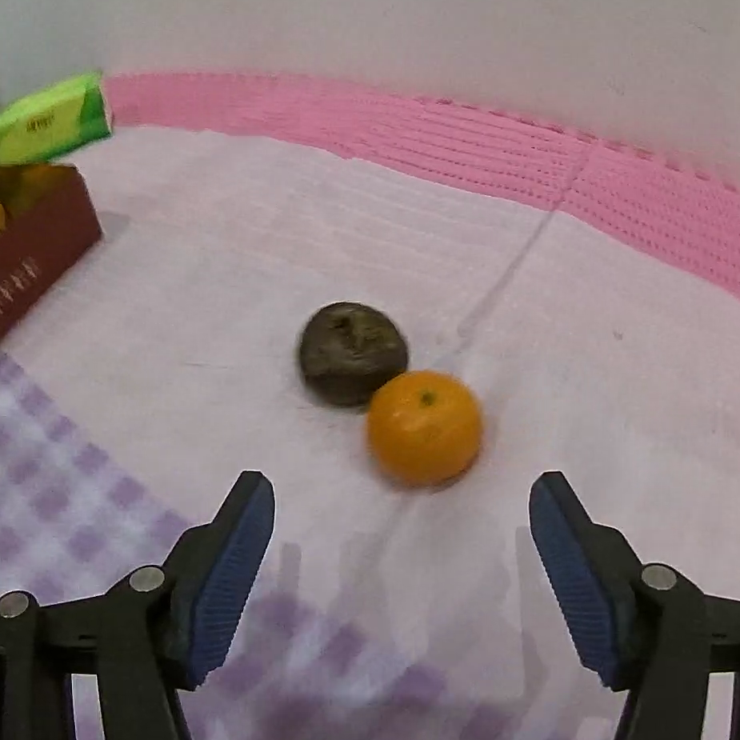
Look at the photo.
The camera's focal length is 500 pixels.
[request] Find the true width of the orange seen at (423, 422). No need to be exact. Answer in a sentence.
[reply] The real-world width of the orange seen at (423, 422) is close to 4 centimeters.
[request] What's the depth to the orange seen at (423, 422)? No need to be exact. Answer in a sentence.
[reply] The distance between the lens and the orange seen at (423, 422) is 15 centimeters.
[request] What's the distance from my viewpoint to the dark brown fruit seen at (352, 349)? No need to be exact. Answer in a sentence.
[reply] The distance from the camera to the dark brown fruit seen at (352, 349) is 18 centimeters.
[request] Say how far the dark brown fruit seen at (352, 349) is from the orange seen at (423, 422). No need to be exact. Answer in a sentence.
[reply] A straight line from the dark brown fruit seen at (352, 349) to the orange seen at (423, 422) would be 4 centimeters long.
